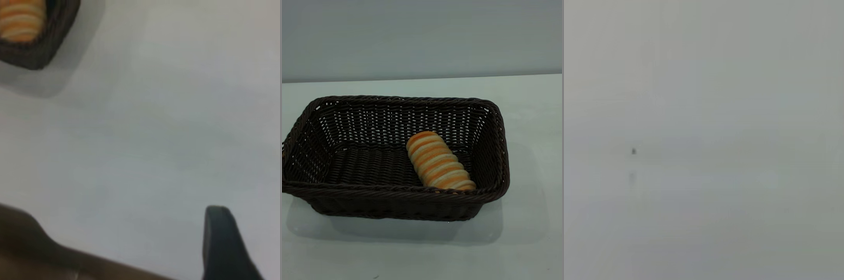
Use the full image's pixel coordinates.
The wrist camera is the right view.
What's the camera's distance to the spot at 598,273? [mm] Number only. 331
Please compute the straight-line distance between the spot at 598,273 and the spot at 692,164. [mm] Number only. 73
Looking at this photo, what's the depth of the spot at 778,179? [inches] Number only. 14.3
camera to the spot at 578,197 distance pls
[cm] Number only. 35.7
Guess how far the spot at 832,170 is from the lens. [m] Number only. 0.367
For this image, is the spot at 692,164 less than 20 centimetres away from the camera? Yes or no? No.
